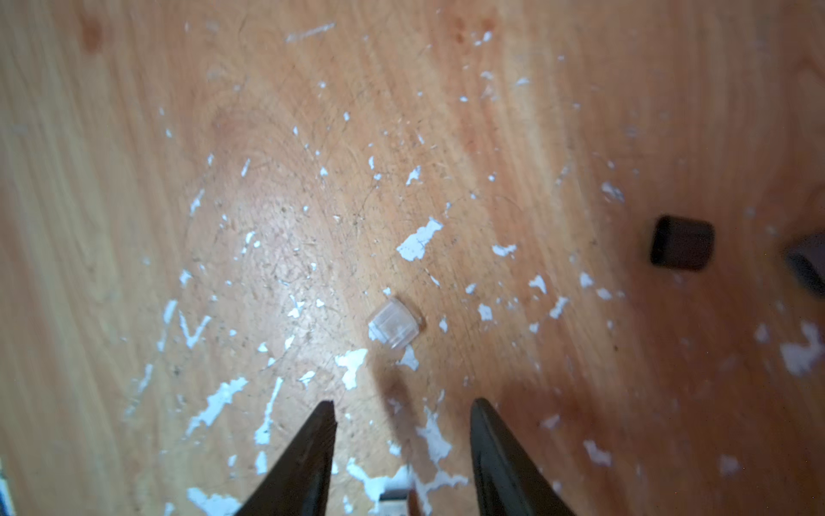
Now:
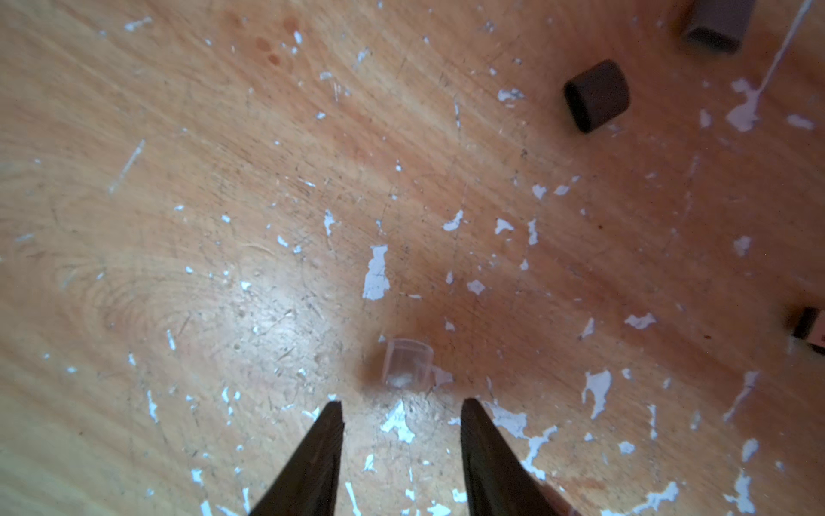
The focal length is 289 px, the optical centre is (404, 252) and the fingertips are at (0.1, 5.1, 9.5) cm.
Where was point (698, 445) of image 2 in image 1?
out of view
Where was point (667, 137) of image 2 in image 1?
[718, 322]
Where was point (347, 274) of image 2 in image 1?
[398, 224]
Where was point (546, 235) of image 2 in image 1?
[567, 318]
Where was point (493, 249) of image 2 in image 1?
[518, 294]
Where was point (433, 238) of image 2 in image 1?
[480, 249]
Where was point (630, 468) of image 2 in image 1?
out of view
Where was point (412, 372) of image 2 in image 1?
[390, 336]
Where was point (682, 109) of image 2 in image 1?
[746, 310]
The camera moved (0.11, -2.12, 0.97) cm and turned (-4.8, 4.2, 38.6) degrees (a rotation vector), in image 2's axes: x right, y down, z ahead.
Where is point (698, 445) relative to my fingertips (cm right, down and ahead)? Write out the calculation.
In image 1: out of view, so can't triangulate
Depth by eye ≈ 12.0 cm
Right of the camera ≈ 12.2 cm
Down from the camera ≈ 7.5 cm
From the fingertips = (right, down, depth) − fingertips = (12.2, 7.5, 12.0) − (0.1, 5.1, 9.5) = (12.1, 2.4, 2.5) cm
Between the fingers? no
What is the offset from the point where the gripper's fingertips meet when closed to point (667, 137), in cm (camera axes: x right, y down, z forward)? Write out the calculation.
In image 1: (718, 322)
Lens distortion: small, but non-square pixels can throw off triangulation
Depth by eye ≈ 10.4 cm
Right of the camera ≈ 9.5 cm
Down from the camera ≈ -3.8 cm
From the fingertips = (right, down, depth) − fingertips = (9.5, -3.8, 10.4) − (0.1, 5.1, 9.5) = (9.4, -8.9, 0.9) cm
Between the fingers? no
